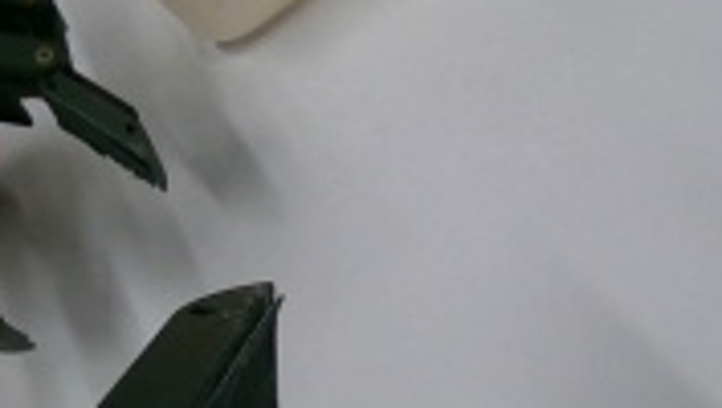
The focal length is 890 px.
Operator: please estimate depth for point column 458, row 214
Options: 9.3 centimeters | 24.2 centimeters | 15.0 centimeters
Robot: 24.2 centimeters
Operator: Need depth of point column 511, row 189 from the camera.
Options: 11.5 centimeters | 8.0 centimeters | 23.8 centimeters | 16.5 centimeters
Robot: 23.8 centimeters
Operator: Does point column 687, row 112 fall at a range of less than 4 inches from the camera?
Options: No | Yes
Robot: No
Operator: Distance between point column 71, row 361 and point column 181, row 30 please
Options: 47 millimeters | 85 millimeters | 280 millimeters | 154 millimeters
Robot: 154 millimeters
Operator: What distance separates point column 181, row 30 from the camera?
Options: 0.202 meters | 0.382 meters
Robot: 0.382 meters
